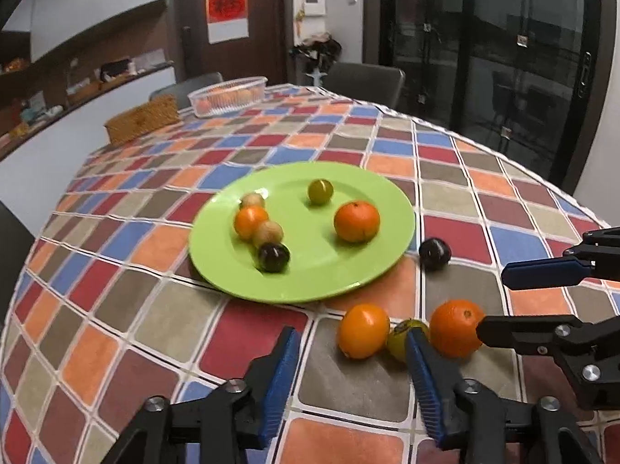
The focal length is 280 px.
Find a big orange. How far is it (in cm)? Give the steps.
Position in the image: (356, 218)
Edges: (333, 221), (379, 221)
Size in pixels = 379 - 333 = 46 px
Physical size ≈ 4.0 cm
Distance = focal length × physical size / size in pixels = 280 × 4.0 / 46 = 24.3 cm
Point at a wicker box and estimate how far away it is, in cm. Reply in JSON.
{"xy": [158, 113], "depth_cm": 63.4}
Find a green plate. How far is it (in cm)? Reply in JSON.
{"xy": [325, 268], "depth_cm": 22.5}
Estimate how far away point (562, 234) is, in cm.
28.5
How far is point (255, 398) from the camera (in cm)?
7.6
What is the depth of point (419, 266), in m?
0.24
